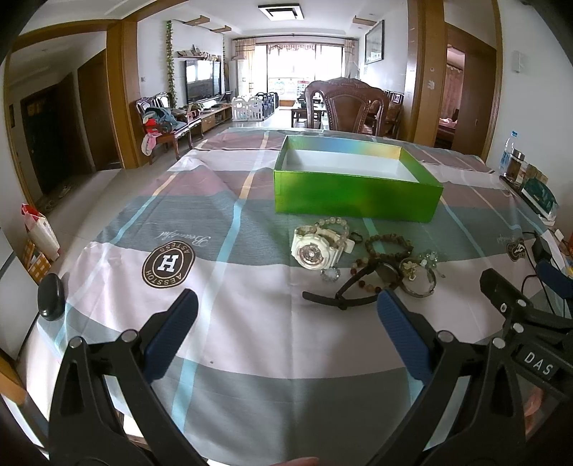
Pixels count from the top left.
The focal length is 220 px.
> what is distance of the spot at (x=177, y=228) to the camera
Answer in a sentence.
From the lens, the spot at (x=177, y=228) is about 0.32 m away.
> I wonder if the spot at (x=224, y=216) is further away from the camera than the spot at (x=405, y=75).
Nope
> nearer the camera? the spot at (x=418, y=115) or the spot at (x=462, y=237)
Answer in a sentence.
Out of the spot at (x=418, y=115) and the spot at (x=462, y=237), closest to the camera is the spot at (x=462, y=237).
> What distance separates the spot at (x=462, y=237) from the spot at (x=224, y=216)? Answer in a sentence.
The segment joining the spot at (x=462, y=237) and the spot at (x=224, y=216) has a length of 0.42 m.
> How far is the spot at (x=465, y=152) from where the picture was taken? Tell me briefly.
The spot at (x=465, y=152) is at a depth of 2.29 m.
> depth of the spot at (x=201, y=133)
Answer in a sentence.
From the look of it, the spot at (x=201, y=133) is 3.47 m from the camera.
